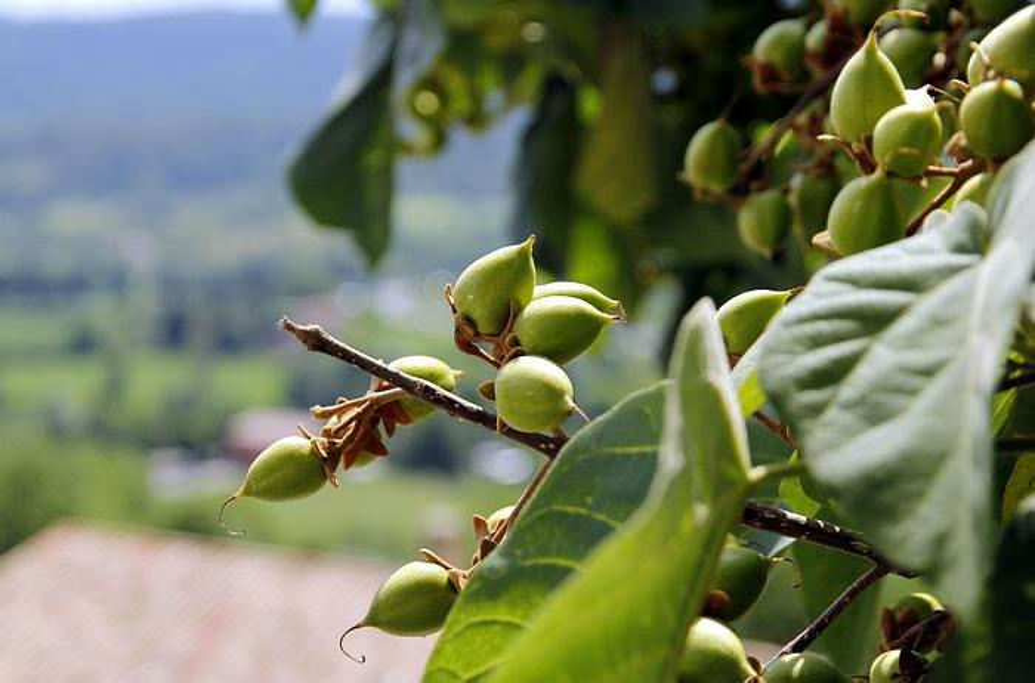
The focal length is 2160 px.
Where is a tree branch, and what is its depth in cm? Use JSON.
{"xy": [555, 442], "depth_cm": 68.0}
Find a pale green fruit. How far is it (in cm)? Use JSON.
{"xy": [865, 92], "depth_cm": 70.6}
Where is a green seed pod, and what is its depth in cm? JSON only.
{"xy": [410, 602], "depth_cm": 70.1}
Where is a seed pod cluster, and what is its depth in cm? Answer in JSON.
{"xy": [527, 334], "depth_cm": 69.8}
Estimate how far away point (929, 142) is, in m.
0.68
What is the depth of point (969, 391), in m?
0.52
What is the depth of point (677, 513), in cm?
53.9
